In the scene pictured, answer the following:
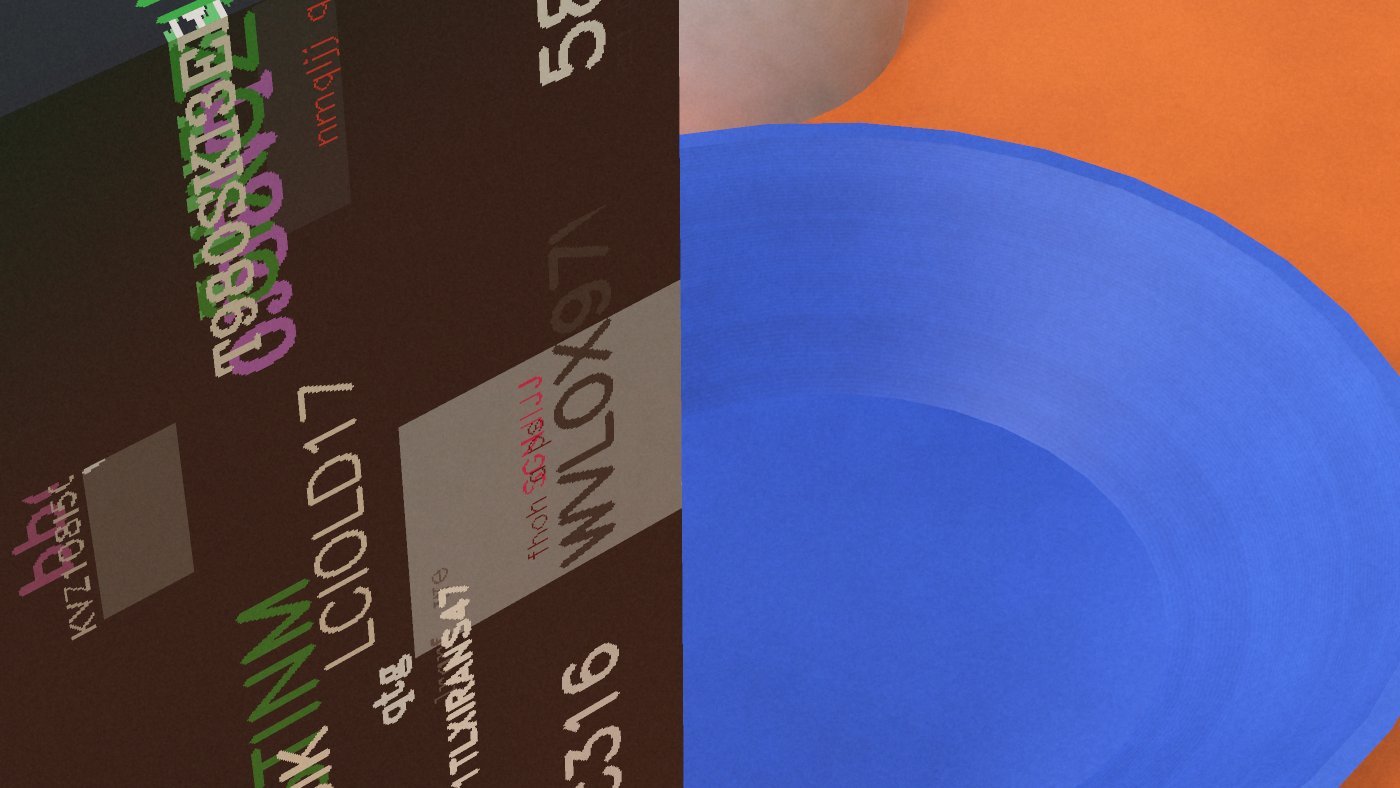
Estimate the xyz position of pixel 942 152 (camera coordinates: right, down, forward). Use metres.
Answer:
(0.032, -0.032, 0.493)

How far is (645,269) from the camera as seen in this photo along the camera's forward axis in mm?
268

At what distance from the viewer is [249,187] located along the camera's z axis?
23.7 cm

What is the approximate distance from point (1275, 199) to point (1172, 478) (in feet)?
0.23

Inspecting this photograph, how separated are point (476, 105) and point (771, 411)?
23.9 cm

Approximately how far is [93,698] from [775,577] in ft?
0.70

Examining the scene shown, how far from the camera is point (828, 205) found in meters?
0.49

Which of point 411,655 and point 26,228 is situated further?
point 411,655

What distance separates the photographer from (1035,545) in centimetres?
46.5

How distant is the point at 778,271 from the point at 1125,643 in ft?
0.24

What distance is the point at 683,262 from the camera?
490mm

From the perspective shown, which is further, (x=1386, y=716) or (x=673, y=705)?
(x=1386, y=716)

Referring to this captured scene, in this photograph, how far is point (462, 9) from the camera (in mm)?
241

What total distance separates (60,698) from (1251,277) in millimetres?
254

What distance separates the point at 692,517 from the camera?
469mm

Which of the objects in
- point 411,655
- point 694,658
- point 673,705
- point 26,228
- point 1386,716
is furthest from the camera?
point 694,658

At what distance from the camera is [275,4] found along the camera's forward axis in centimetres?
23.0

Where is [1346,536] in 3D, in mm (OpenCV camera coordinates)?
(77, 17, 446)

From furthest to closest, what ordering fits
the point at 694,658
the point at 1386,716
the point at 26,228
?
the point at 694,658
the point at 1386,716
the point at 26,228

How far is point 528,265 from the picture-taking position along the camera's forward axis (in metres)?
0.26

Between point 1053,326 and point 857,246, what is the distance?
0.03 meters

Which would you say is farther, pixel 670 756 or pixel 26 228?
pixel 670 756

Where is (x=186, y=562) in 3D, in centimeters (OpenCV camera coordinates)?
(-3.5, 1.1, 25.2)
